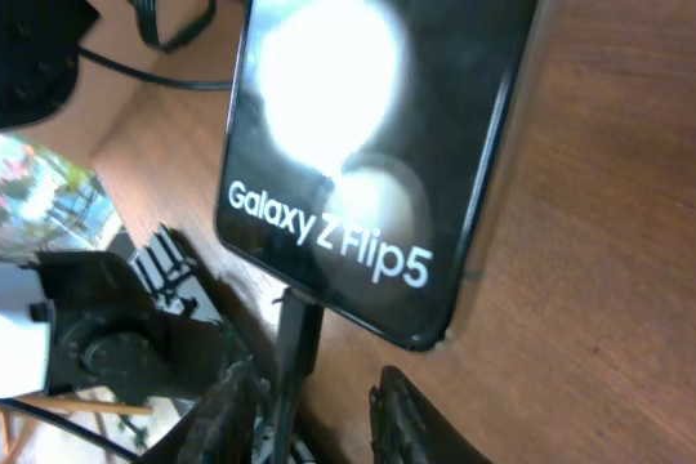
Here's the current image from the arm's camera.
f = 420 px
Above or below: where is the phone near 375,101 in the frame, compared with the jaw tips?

Above

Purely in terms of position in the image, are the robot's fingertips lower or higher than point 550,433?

Higher

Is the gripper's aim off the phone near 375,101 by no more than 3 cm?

No

